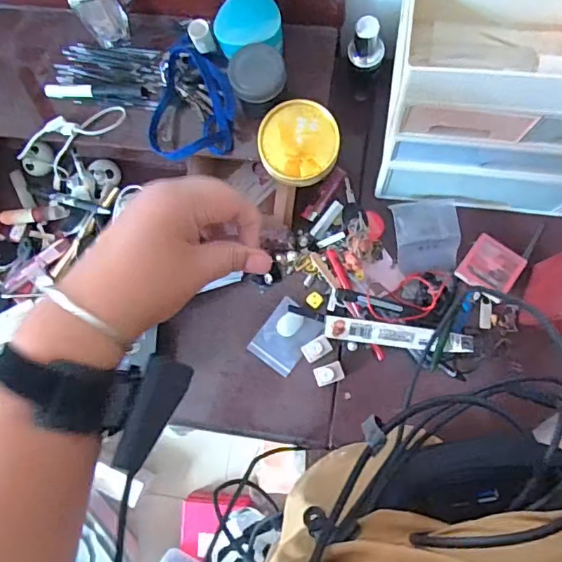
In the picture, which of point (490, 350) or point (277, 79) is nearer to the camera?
point (277, 79)

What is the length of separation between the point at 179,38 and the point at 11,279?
37.0 cm

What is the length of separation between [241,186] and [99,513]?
902 mm

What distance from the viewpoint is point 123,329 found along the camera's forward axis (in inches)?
11.63

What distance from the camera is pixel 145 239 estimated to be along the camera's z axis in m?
0.301

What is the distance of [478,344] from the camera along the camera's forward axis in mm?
610

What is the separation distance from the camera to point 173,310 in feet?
1.044

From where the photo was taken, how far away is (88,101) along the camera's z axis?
0.590 metres

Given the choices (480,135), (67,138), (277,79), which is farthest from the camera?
(67,138)

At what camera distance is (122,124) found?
0.581 metres

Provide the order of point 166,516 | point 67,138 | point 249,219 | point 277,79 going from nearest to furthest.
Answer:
point 249,219 → point 277,79 → point 67,138 → point 166,516

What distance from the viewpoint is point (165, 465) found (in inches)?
49.57

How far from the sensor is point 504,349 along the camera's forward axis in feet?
1.986

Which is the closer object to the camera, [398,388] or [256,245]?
[256,245]

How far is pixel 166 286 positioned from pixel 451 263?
0.409 meters

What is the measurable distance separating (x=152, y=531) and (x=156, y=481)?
11.7 centimetres

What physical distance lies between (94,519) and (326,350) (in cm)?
85.6

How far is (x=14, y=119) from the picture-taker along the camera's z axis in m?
0.601

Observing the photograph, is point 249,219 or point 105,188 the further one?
point 105,188

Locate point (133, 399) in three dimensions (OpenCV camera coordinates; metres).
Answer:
(-0.088, 0.070, 0.307)

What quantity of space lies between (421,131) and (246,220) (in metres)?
0.197

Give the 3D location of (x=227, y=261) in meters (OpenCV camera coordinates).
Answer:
(-0.034, -0.013, 0.335)

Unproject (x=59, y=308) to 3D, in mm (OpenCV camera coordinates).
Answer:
(-121, 15, 281)
